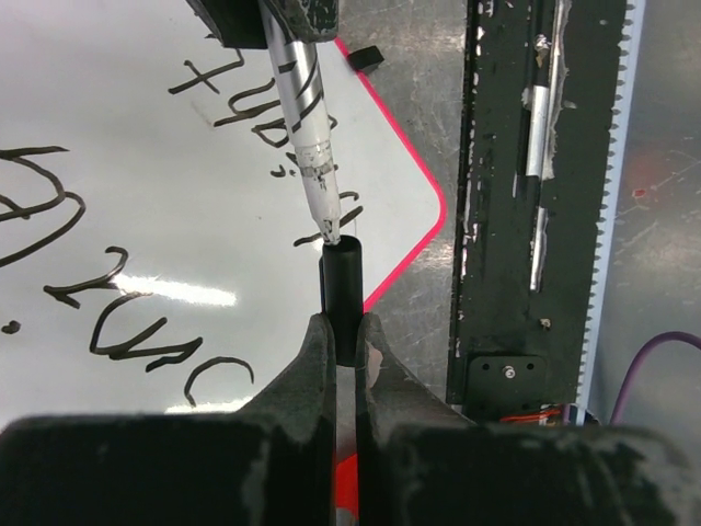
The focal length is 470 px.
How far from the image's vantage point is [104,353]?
218 millimetres

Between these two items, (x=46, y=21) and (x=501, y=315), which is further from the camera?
(x=501, y=315)

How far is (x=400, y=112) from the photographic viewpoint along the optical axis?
14.57 inches

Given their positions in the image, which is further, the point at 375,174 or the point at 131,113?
the point at 375,174

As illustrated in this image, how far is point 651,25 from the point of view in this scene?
1.177 ft

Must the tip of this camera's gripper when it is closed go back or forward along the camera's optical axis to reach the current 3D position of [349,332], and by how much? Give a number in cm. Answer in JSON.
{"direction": "back", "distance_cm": 1.8}

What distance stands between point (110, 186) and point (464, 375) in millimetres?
322

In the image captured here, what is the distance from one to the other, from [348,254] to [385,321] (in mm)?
290

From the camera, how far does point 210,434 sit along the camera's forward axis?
0.119 feet

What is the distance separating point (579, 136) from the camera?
0.377 m

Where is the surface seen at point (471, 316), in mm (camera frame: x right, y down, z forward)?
(105, 46, 411)

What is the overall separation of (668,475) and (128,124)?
0.873ft

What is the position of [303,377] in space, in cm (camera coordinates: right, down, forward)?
(-0.9, 2.3, 9.5)

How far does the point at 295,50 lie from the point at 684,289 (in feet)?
1.457

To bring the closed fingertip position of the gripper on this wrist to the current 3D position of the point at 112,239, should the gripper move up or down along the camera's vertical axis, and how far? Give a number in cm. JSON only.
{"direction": "up", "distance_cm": 3.1}

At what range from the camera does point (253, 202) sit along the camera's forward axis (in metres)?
0.274

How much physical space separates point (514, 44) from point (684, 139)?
162 millimetres

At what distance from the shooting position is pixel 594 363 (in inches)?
16.74

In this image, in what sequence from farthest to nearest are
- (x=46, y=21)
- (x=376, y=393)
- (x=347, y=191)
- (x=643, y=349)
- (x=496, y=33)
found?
1. (x=643, y=349)
2. (x=496, y=33)
3. (x=347, y=191)
4. (x=46, y=21)
5. (x=376, y=393)

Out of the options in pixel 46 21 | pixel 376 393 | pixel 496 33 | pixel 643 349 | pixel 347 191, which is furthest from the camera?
pixel 643 349

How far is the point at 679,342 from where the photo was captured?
16.69 inches

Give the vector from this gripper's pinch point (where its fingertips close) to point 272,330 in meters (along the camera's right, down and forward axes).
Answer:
(-0.043, 0.019, 0.116)

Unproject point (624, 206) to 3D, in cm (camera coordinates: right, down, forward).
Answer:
(22.9, -4.7, 39.1)

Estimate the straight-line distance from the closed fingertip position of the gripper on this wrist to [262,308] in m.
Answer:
0.125

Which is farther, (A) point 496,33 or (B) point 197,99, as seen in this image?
(A) point 496,33

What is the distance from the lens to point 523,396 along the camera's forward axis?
42.6cm

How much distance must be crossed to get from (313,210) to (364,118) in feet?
0.749
